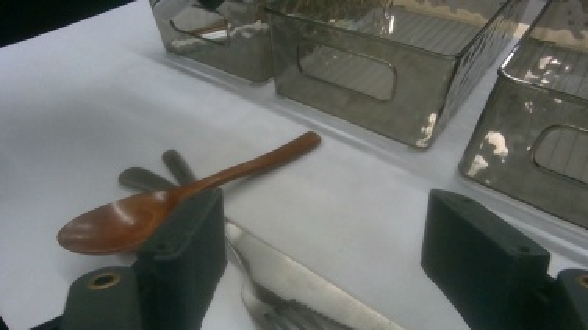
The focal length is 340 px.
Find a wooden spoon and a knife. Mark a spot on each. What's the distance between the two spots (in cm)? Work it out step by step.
Wooden spoon: at (108, 230), depth ≈ 18.1 cm
Knife: at (276, 271), depth ≈ 18.0 cm
Gap across the image ≈ 9.2 cm
Depth gap = 18.1 - 18.0 = 0.1 cm
Distance = sqrt(gap across the image^2 + depth gap^2) = sqrt(9.2^2 + 0.1^2) = 9.2 cm
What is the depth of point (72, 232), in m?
0.18
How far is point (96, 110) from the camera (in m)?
0.31
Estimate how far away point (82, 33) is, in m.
0.43
